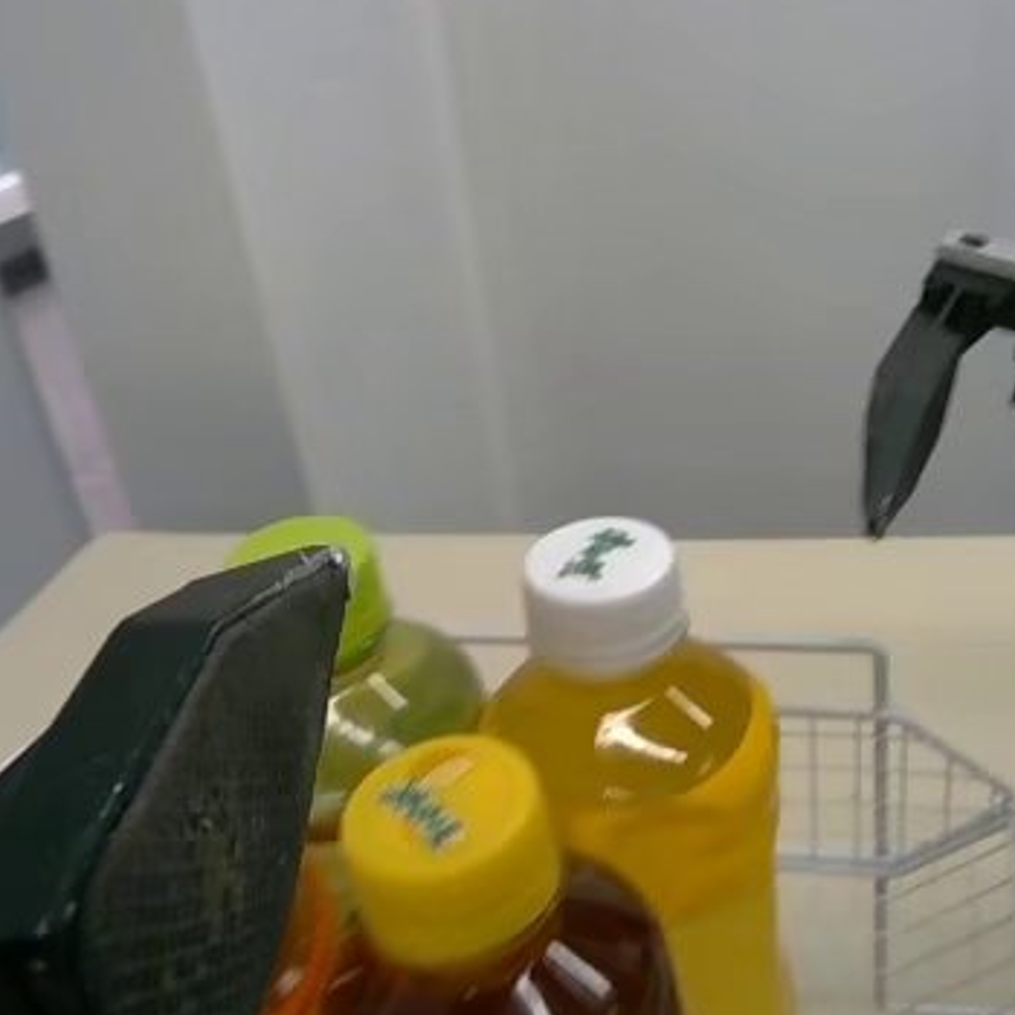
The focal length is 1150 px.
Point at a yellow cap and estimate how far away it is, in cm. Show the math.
Position in the image: (450, 839)
Edges: (418, 747), (481, 955)
Size in pixels = sqrt((481 - 418)**2 + (955 - 747)**2) = 217 px
Actual size ~ 3.2 cm
Depth = focal length * actual size / size in pixels = 1150 * 3.2 / 217 = 17.0 cm
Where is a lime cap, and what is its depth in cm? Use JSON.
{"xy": [372, 613], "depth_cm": 23.4}
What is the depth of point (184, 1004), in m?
0.066
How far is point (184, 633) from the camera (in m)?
0.075
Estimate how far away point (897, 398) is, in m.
0.276
